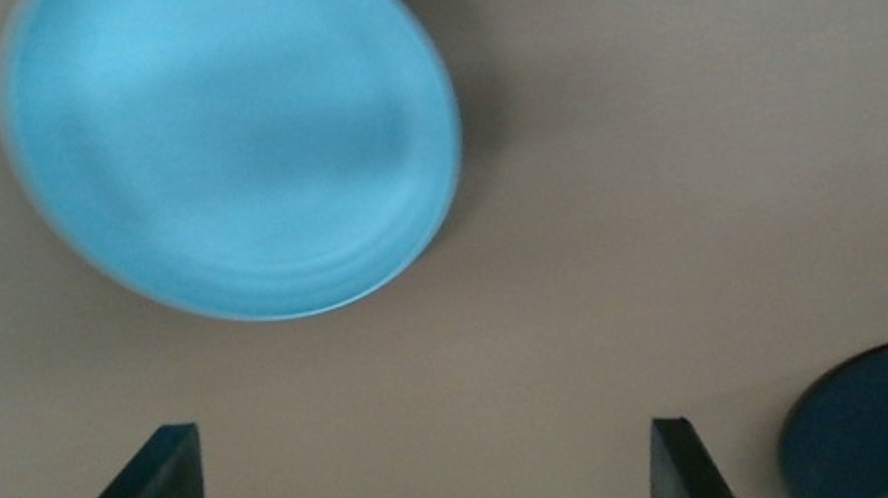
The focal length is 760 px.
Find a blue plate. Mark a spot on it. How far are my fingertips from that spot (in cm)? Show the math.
Where the fingertips would meet: pixel (429, 430), depth ≈ 16.4 cm
Blue plate: pixel (227, 109), depth ≈ 35.9 cm
Forward = object depth - fingertip depth = 35.9 - 16.4 = 19.5 cm
Right of the fingertips ≈ -10.8 cm
Down from the fingertips ≈ -8.0 cm
Distance = √(forward² + right² + down²) = √(19.5² + (-10.8)² + (-8.0)²) = 23.7 cm
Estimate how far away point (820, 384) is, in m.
0.433
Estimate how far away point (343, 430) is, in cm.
45.4
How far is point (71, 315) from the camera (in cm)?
41.6
